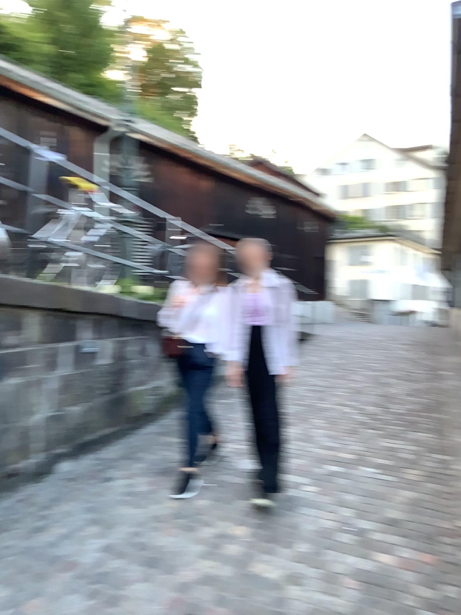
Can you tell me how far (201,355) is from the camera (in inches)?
140

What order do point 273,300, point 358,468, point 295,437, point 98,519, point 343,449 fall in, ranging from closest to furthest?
point 98,519 < point 273,300 < point 358,468 < point 343,449 < point 295,437

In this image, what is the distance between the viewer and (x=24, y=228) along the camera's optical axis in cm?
361

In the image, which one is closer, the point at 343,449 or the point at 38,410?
the point at 38,410

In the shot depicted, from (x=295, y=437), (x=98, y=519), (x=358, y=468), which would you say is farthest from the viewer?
(x=295, y=437)

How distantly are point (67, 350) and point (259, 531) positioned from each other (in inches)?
75.0

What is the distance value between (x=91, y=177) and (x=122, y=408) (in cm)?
204

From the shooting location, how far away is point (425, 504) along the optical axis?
3.27 metres

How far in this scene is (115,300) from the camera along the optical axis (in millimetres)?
4277

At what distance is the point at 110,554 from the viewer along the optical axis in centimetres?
265

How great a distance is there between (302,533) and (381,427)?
7.00ft

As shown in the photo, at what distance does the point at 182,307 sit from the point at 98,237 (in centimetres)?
153

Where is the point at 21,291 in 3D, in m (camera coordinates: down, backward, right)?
(-0.07, -3.33, -1.36)

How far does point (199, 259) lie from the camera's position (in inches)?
143

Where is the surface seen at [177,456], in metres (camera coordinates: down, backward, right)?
(1.23, -4.02, -0.41)

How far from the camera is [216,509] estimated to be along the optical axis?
10.3ft

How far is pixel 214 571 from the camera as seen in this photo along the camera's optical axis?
2.51m

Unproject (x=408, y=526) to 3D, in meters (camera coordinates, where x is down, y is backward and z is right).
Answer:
(1.31, -2.98, 1.04)

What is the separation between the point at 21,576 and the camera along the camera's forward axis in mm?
2445

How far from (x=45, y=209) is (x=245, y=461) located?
245cm

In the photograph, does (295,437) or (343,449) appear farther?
(295,437)

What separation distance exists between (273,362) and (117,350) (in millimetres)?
1668
